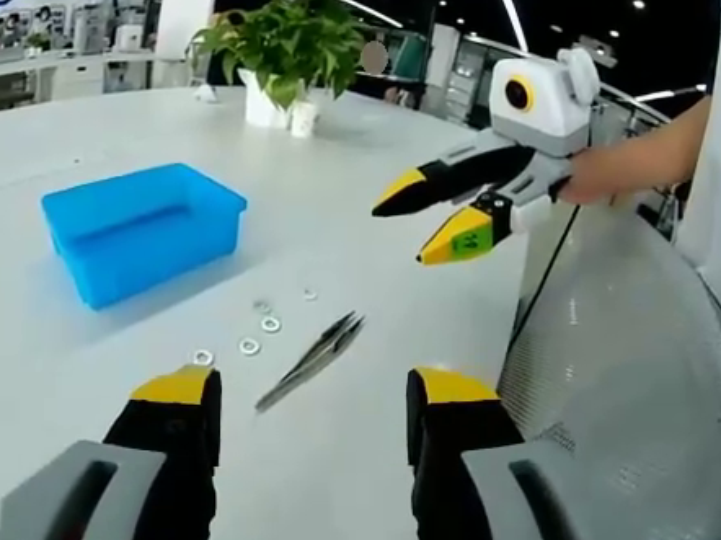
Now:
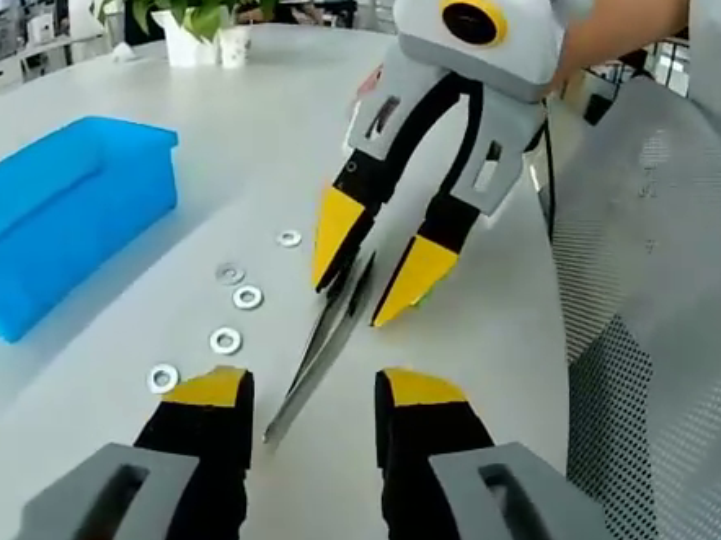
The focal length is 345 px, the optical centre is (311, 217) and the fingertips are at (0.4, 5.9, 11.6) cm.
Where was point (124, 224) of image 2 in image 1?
[195, 255]
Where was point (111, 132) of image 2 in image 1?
[194, 184]
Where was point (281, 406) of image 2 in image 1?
[271, 389]
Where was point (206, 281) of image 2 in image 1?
[245, 307]
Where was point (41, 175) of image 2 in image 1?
[133, 198]
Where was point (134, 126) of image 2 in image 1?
[214, 185]
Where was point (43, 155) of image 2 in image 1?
[138, 185]
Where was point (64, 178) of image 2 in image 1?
[149, 205]
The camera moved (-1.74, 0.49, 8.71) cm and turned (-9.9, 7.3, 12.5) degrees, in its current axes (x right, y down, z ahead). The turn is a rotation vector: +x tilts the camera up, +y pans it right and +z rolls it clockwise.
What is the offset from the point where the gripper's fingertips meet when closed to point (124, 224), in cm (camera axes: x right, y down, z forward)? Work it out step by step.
In image 1: (195, 255)
Lens distortion: too large to triangulate
Estimated depth ≈ 19.0 cm
Right of the camera ≈ -11.4 cm
Down from the camera ≈ 0.4 cm
From the fingertips = (right, down, depth) - fingertips = (-11.4, 0.4, 19.0) - (0.4, 5.9, 11.6) = (-11.8, -5.5, 7.4) cm
Would the fingertips close on that exact spot? no
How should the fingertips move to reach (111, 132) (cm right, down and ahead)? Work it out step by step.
In image 1: (194, 184)
Lens distortion: too large to triangulate
Estimated depth ≈ 23.4 cm
Right of the camera ≈ -15.8 cm
Down from the camera ≈ -6.7 cm
From the fingertips = (right, down, depth) - fingertips = (-15.8, -6.7, 23.4) - (0.4, 5.9, 11.6) = (-16.2, -12.6, 11.8) cm
Would the fingertips close on that exact spot? no
